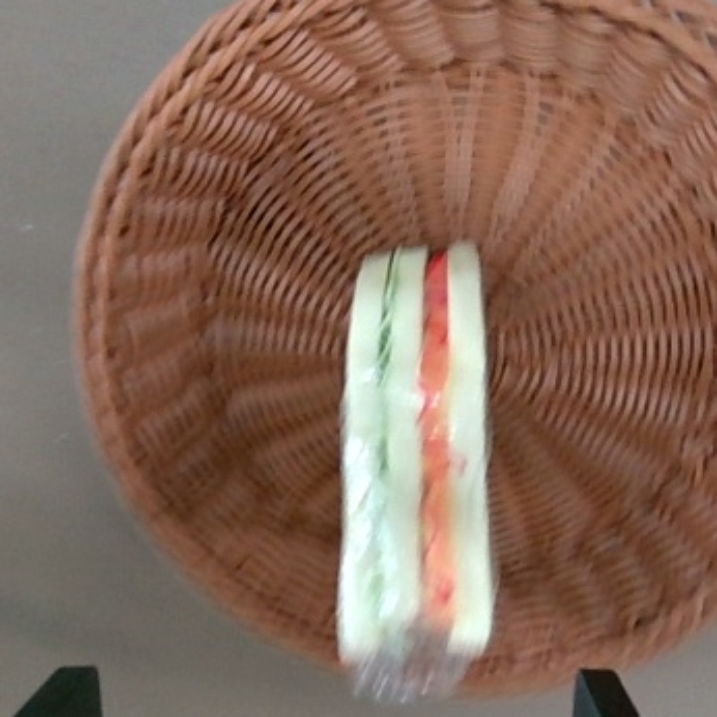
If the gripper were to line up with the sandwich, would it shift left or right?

right

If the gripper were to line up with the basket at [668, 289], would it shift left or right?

right

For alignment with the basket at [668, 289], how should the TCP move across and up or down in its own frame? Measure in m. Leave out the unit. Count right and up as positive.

(0.119, 0.079)

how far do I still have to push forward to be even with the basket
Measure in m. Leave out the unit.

0.172

